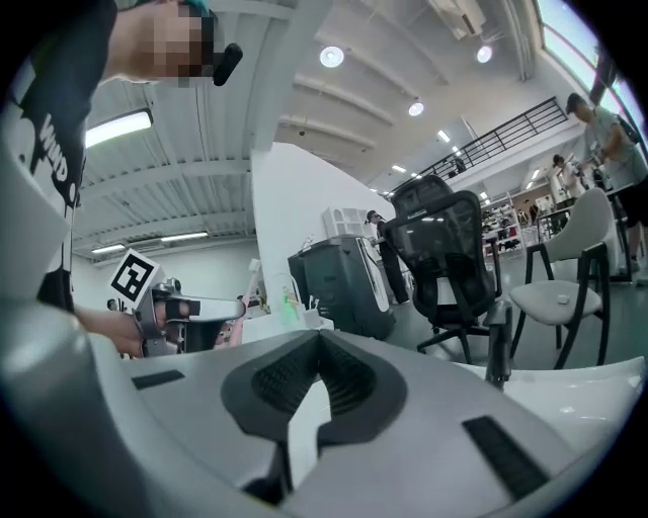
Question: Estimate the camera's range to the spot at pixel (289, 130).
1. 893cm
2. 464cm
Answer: 2.

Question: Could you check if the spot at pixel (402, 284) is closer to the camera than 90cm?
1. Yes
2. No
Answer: 2.

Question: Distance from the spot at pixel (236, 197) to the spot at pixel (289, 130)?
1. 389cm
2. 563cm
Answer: 1.

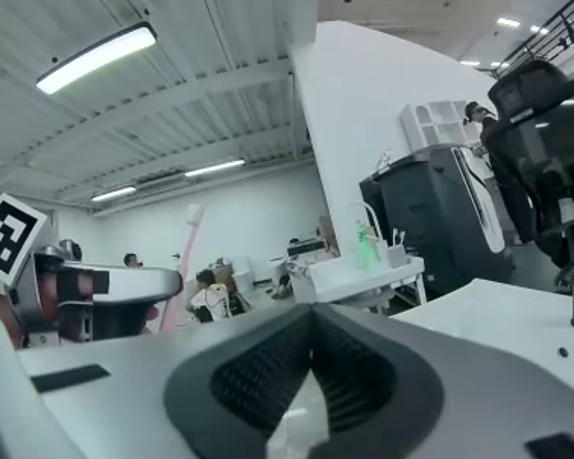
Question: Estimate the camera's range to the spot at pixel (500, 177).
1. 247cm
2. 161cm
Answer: 2.

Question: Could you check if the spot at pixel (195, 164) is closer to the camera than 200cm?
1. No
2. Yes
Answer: 1.

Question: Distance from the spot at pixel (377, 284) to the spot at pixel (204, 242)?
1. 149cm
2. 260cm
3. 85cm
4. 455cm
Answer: 4.

